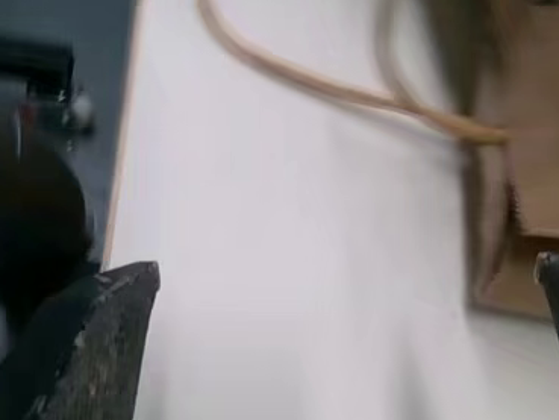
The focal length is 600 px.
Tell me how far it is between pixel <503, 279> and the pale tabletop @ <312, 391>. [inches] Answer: They're about 2.8 in apart.
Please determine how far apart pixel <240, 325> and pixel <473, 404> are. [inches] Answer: My estimate is 2.9 in.
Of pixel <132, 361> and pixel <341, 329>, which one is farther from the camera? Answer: My answer is pixel <341, 329>.
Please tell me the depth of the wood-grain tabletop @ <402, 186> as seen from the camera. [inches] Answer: This photo doesn't show any wood-grain tabletop.
